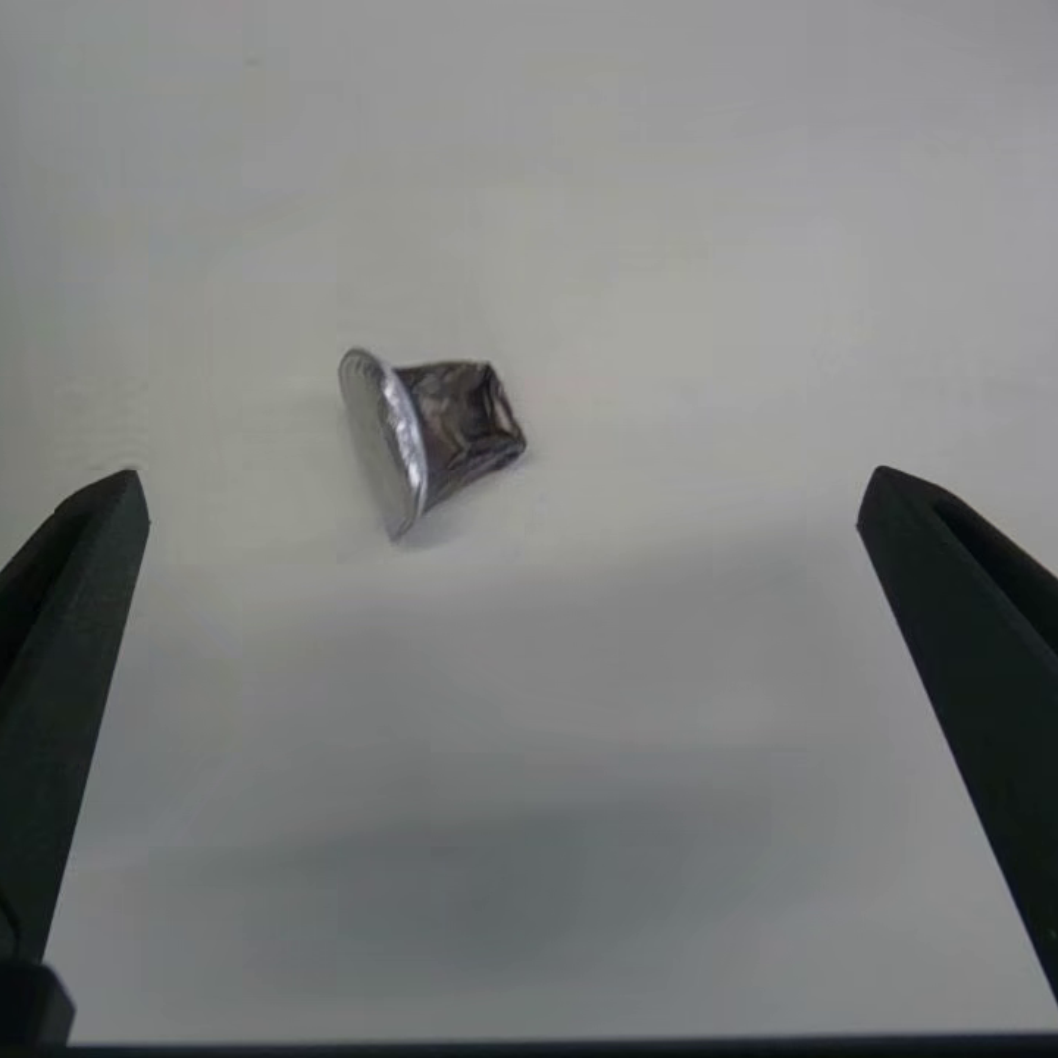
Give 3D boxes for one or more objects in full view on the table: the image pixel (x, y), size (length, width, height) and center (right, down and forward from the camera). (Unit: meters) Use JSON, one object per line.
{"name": "silver coffee capsule", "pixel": [422, 434], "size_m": [0.032, 0.029, 0.027], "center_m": [-0.018, -0.019, 0.176]}

